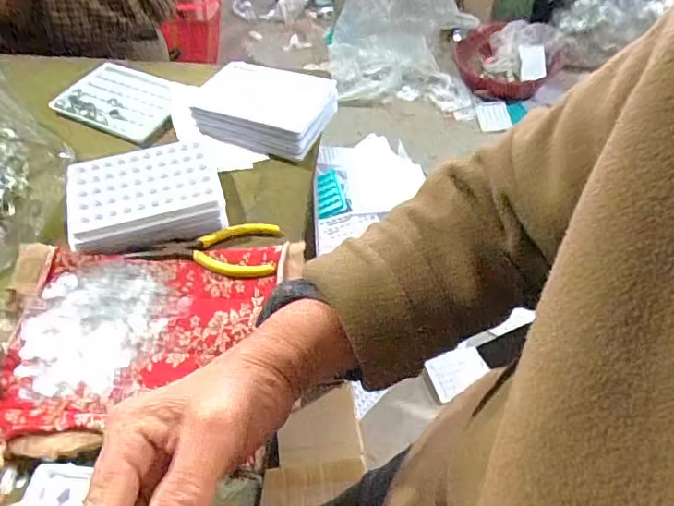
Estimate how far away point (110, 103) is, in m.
0.581
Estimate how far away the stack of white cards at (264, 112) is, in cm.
56.3
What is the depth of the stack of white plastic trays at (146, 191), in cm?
47.1
